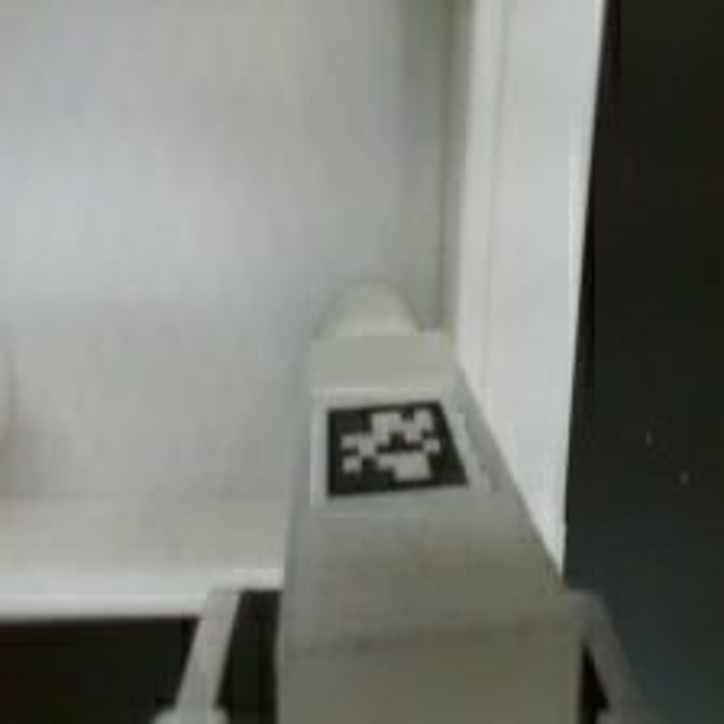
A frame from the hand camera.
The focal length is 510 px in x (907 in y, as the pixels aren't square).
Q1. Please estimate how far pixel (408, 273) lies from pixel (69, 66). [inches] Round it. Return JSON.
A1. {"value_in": 4}

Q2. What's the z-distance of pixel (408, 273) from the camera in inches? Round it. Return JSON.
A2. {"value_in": 6}

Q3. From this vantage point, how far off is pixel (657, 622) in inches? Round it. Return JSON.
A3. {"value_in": 6}

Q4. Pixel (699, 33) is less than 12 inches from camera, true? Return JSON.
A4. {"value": true}

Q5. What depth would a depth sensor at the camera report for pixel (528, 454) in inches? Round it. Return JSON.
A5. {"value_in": 5}

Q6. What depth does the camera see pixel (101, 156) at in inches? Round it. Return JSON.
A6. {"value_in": 5}

